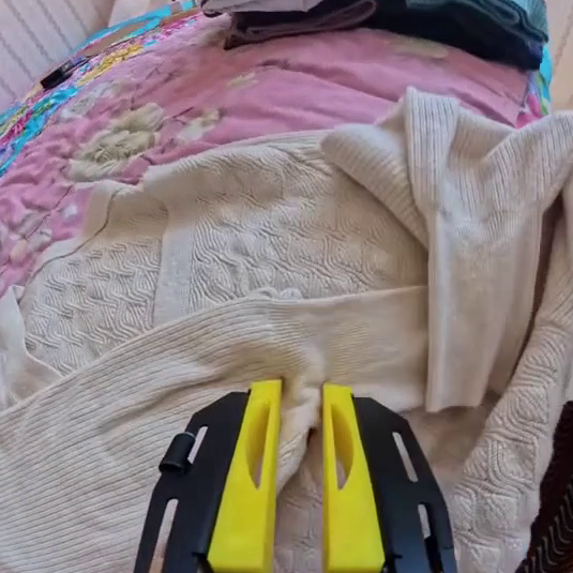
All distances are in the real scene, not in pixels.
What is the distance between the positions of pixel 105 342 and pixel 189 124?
0.842ft

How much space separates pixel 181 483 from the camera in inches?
2.60

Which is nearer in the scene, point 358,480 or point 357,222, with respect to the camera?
point 358,480

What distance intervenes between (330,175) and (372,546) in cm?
22.3

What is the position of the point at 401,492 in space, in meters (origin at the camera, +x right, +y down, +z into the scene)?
(0.031, 0.052, 0.062)

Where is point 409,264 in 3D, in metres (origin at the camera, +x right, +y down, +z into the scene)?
(0.077, -0.017, 0.186)

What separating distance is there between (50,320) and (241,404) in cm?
22.7

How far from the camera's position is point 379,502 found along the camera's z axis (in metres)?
0.060

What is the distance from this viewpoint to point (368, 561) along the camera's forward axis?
0.044 m

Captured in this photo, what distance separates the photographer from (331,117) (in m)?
0.282

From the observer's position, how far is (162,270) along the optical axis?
8.61 inches

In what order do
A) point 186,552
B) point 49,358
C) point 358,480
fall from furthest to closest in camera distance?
point 49,358, point 358,480, point 186,552

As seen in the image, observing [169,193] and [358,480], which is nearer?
[358,480]

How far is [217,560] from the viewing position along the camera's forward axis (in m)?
0.046

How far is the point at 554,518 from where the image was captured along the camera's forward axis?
18.1 centimetres

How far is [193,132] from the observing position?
30.8 centimetres

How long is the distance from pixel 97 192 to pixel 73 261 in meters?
0.069

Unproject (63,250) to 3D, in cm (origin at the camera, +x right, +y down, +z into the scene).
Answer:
(-22.7, -5.4, 27.1)

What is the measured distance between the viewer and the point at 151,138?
32.9 cm

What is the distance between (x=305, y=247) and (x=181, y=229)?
102 millimetres

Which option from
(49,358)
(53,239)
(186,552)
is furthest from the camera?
(53,239)
